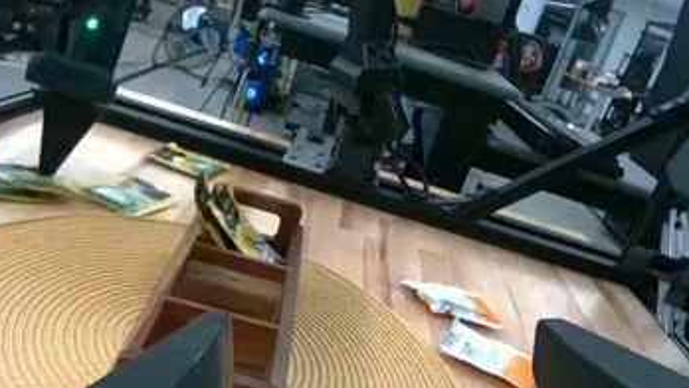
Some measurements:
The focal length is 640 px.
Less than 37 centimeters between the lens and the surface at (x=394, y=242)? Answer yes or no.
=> No
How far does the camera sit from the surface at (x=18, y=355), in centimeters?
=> Roughly 31.7 centimeters
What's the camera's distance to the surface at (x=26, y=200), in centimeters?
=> Roughly 48.6 centimeters
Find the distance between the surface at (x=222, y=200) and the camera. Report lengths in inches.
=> Roughly 17.5 inches
